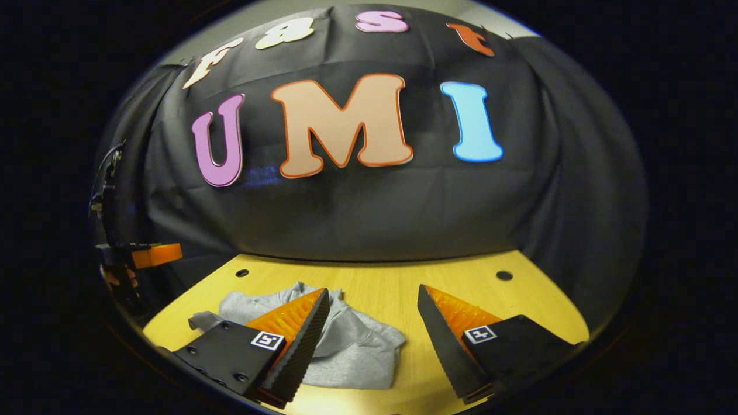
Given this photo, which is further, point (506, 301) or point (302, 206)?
point (302, 206)

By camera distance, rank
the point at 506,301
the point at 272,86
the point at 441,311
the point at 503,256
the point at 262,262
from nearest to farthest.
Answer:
the point at 441,311, the point at 506,301, the point at 272,86, the point at 503,256, the point at 262,262

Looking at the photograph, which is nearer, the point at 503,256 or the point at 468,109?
the point at 468,109

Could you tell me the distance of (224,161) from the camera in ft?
1.367

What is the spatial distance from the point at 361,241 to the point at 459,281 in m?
0.320

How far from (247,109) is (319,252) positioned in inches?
21.87

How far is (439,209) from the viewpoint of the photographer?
1.656 ft

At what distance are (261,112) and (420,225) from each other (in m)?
0.600

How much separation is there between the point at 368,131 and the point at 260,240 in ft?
1.649

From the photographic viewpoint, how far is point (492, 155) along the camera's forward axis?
464 mm

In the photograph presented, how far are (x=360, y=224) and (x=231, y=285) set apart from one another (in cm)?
51.3

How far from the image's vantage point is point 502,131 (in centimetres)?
44.4

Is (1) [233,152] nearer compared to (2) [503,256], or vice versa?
(1) [233,152]

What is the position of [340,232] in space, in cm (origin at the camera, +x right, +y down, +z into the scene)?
(-8.3, 8.1, 52.8)

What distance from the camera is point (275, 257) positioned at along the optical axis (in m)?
0.649

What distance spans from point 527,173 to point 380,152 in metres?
0.515

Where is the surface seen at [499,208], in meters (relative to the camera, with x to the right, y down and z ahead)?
(0.418, 0.002, 0.494)

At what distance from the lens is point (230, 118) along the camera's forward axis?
377 millimetres

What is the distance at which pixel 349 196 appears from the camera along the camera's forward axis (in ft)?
1.646

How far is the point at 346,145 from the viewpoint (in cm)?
46.6

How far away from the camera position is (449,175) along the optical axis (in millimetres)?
485

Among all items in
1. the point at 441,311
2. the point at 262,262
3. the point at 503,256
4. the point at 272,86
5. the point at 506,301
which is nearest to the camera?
the point at 441,311

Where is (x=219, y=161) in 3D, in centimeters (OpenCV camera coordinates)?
(-44.8, -16.2, 41.1)
